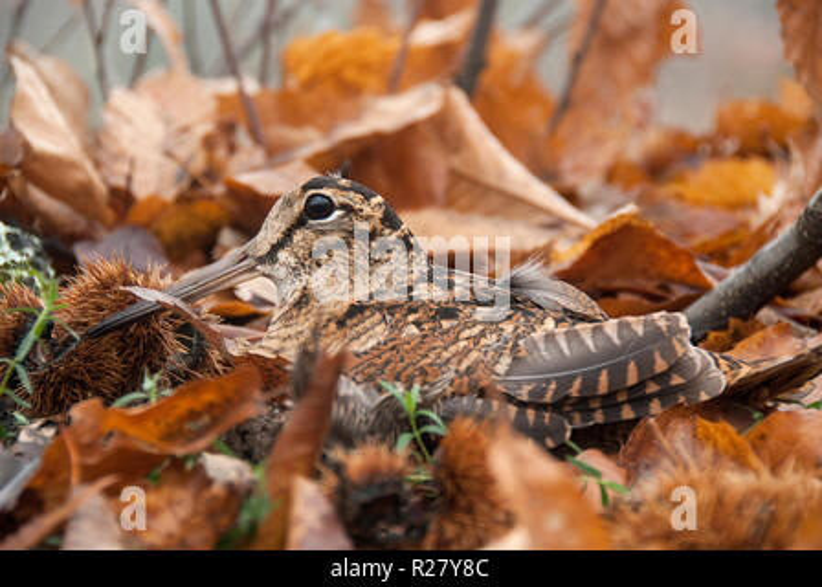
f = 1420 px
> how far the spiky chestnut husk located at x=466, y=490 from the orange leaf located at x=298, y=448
6.5cm
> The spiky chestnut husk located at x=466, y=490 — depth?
52.4cm
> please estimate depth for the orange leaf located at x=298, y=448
50.8cm
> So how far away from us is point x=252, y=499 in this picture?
51.2cm
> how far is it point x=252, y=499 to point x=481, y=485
8.4cm
